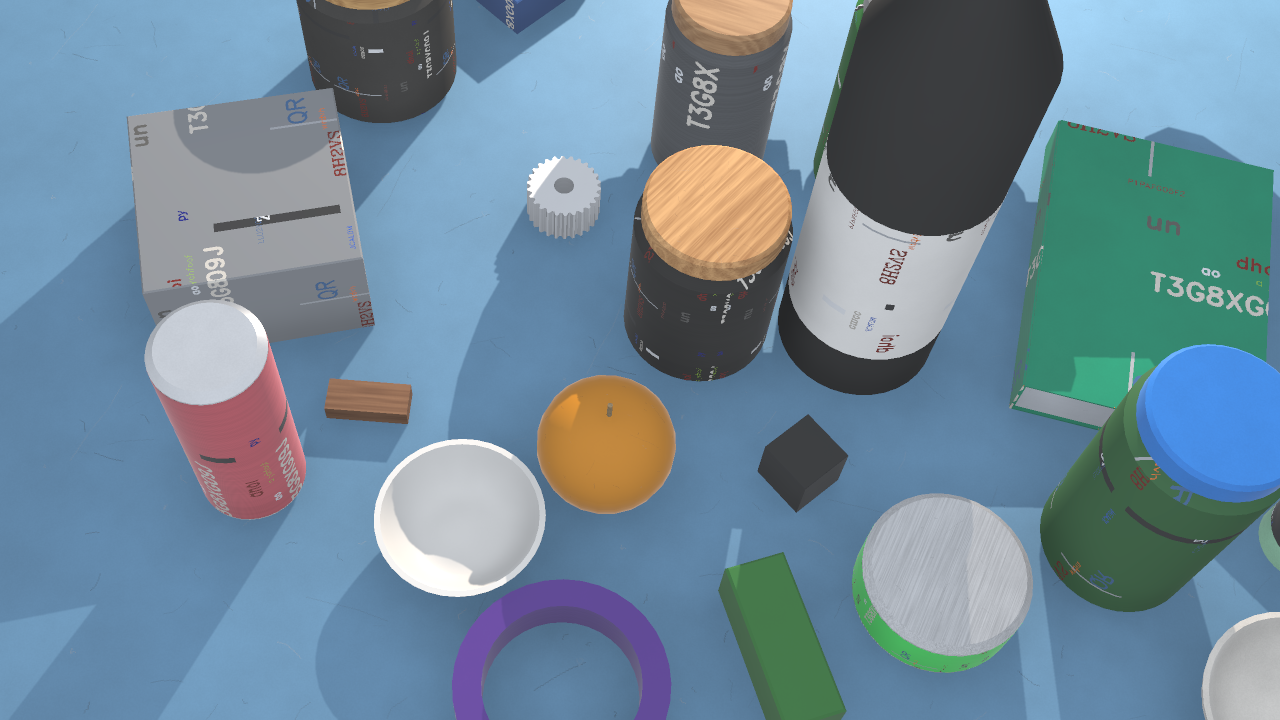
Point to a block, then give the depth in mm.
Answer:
(368,401), 767 mm

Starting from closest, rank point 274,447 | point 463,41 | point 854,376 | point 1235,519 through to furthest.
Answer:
point 1235,519, point 274,447, point 854,376, point 463,41

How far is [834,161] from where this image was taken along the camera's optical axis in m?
0.67

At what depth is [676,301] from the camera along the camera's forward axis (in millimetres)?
727

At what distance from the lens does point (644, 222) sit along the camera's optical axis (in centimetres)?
71.4

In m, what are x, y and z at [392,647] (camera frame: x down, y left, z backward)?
(0.141, 0.121, -0.714)

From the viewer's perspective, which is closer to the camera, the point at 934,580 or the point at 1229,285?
the point at 934,580

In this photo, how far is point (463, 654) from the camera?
2.263ft

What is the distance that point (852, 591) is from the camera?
2.425ft

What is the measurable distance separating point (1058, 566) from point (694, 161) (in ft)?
0.91

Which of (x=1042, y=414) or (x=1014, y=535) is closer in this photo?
(x=1014, y=535)

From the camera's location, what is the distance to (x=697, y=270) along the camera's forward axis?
70.4cm

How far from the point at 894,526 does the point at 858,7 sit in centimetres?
26.9

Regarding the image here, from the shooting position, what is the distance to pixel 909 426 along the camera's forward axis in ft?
2.60

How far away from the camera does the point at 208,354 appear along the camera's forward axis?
0.64 metres

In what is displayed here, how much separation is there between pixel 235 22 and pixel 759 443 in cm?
42.1

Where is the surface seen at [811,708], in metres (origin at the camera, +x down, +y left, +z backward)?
(0.162, -0.080, -0.679)

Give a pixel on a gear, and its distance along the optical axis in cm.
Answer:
[563,197], 82.4 cm

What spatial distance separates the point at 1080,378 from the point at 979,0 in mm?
281
